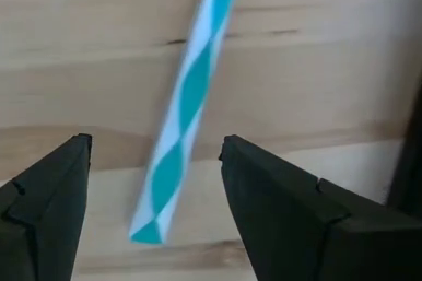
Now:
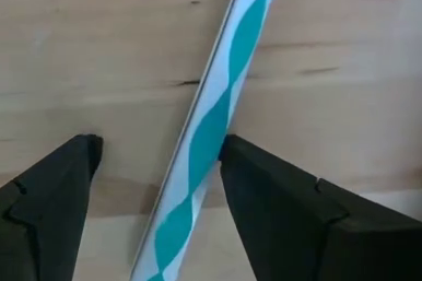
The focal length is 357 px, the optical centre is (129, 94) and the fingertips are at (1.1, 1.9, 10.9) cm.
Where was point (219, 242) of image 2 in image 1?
[206, 195]
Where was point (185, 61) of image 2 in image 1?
[173, 22]
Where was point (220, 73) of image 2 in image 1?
[200, 37]
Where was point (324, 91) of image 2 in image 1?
[289, 50]
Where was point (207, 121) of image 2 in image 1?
[190, 79]
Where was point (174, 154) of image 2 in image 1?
[165, 112]
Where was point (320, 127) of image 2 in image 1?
[288, 83]
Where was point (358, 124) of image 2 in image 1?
[319, 80]
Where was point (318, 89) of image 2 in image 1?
[284, 48]
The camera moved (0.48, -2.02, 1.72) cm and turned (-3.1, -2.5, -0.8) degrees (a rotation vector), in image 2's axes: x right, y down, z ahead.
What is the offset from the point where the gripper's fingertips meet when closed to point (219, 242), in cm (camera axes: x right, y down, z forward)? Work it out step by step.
Match in image 1: (206, 195)
Lens distortion: small
Corrected for the turn = (206, 195) rotated by (3.1, 2.5, 0.8) degrees = (220, 177)
Shift in y = 177 − 242 = -65 px
Pixels from centre = 177 − 94 = 83 px
Depth = (focal length × move down − pixels from centre × move ahead) / shift = (357 × (-2.02) − 83 × 1.72) / (-65) = (-721.14 − 142.76) / (-65) = -863.9 / (-65) = 13.3 cm
Right of the camera = (x − centre x) × depth / focal length = (219 − 129) × 13.3 / 357 = 3.4 cm
Down from the camera = (y − centre y) × depth / focal length = (242 − 94) × 13.3 / 357 = 5.5 cm
From the fingertips = (right, down, depth) − fingertips = (3.4, 5.5, 13.3) − (1.1, 1.9, 10.9) = (2.3, 3.6, 2.4) cm
Between the fingers? no
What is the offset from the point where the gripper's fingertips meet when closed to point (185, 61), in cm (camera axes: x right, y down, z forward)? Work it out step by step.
Match in image 1: (173, 22)
Lens distortion: small
Corrected for the turn = (173, 22) rotated by (3.1, 2.5, 0.8) degrees = (191, 2)
Shift in y = 2 − 61 = -59 px
Pixels from centre = 2 − 94 = -92 px
Depth = (focal length × move down − pixels from centre × move ahead) / shift = (357 × (-2.02) − (-92) × 1.72) / (-59) = (-721.14 − (-158.24)) / (-59) = -562.9 / (-59) = 9.5 cm
Right of the camera = (x − centre x) × depth / focal length = (185 − 129) × 9.5 / 357 = 1.5 cm
Down from the camera = (y − centre y) × depth / focal length = (61 − 94) × 9.5 / 357 = -0.9 cm
From the fingertips = (right, down, depth) − fingertips = (1.5, -0.9, 9.5) − (1.1, 1.9, 10.9) = (0.4, -2.8, -1.4) cm
Between the fingers? no
